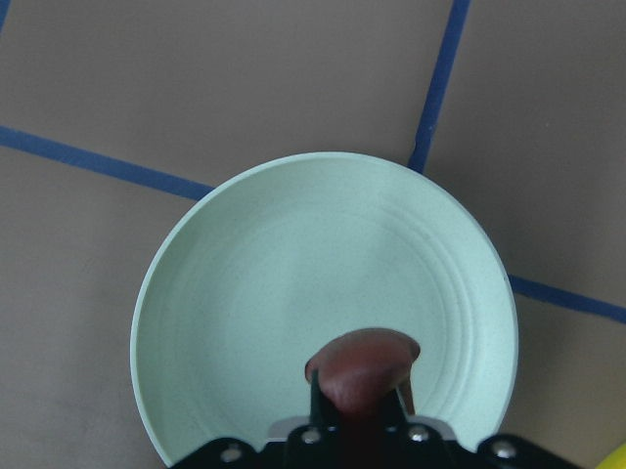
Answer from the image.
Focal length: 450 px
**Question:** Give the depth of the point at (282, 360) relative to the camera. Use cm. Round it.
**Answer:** 25 cm

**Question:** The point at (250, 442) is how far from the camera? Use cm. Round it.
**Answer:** 24 cm

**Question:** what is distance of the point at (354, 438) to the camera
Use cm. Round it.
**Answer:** 13 cm

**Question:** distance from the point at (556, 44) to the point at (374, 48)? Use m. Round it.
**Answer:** 0.11 m

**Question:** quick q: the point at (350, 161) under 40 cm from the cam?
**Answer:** Yes

